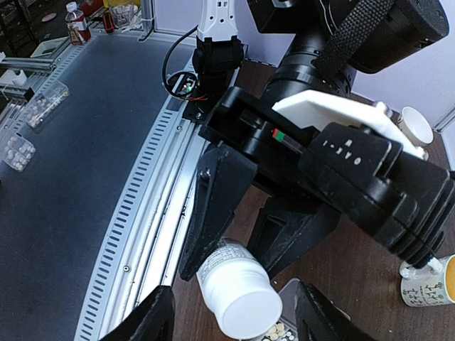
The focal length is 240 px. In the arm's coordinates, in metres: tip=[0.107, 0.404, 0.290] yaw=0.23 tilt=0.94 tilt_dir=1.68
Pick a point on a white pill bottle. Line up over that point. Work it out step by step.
White pill bottle: at (245, 305)
Spot straight below the gripper: (234, 297)
Error right in the image ≈ 0.002 m
Error up in the image ≈ -0.003 m
Image right, in the arm's axes = (cos(yaw), sin(yaw)) = (cos(0.23), sin(0.23)) = (0.974, 0.228)
Image up, in the arm's axes = (-sin(yaw), cos(yaw)) = (-0.228, 0.974)
Move = error right · image right + error up · image up = 0.002 · (0.974, 0.228) + (-0.003) · (-0.228, 0.974) = (0.003, -0.002) m
New position = tip + move = (0.107, 0.404) + (0.003, -0.002) = (0.110, 0.402) m
Distance to move = √(0.003² + (-0.002)²) = 0.004 m
Lined up before moving (within 0.02 m)? 0.004 < 0.02, so yes
